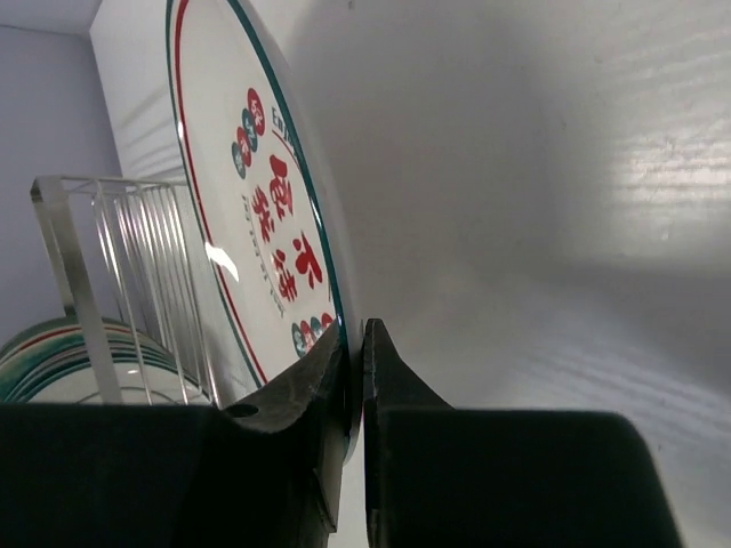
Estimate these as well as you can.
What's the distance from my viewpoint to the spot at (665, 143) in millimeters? Roughly 110 millimeters
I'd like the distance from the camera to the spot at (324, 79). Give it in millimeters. Roughly 212 millimeters
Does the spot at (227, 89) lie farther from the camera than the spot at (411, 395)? Yes
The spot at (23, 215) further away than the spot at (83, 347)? Yes
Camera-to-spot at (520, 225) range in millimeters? Roughly 149 millimeters
